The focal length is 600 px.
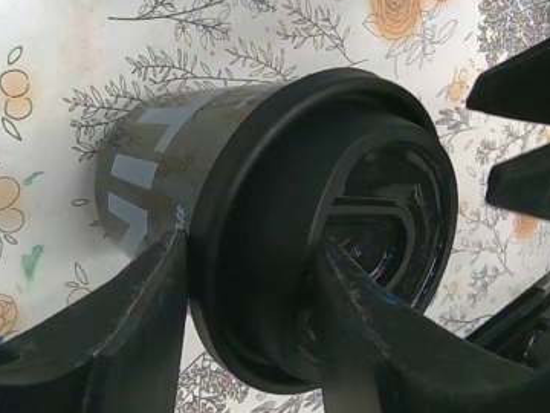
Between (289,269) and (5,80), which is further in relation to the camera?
(5,80)

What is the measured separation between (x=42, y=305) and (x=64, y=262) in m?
0.02

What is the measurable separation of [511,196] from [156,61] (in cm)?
13.7

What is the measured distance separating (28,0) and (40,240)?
0.08 metres

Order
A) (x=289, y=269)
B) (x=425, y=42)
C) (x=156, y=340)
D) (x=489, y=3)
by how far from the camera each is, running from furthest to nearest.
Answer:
1. (x=489, y=3)
2. (x=425, y=42)
3. (x=289, y=269)
4. (x=156, y=340)

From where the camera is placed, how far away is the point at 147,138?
0.19 metres

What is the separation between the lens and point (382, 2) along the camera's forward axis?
29.7cm

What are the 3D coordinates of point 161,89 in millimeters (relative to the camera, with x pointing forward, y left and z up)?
(226, 44, 45)

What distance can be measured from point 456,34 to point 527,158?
0.22 metres

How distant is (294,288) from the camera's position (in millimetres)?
131

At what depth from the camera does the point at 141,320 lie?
0.09m

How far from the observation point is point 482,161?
39.1cm

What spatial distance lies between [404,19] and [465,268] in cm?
17.7

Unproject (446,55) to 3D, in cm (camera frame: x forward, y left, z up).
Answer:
(34.1, -9.8, 8.6)

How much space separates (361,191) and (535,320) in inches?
15.19

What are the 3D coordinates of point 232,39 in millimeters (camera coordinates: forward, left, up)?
(243, 17, 69)

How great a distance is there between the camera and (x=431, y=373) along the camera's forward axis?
0.07 meters

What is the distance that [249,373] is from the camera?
14.7cm

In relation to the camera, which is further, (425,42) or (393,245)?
(425,42)

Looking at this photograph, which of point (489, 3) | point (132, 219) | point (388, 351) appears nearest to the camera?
point (388, 351)

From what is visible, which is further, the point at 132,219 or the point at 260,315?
the point at 132,219

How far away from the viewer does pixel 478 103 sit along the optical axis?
176 mm

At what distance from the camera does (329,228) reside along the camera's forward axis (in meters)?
0.14
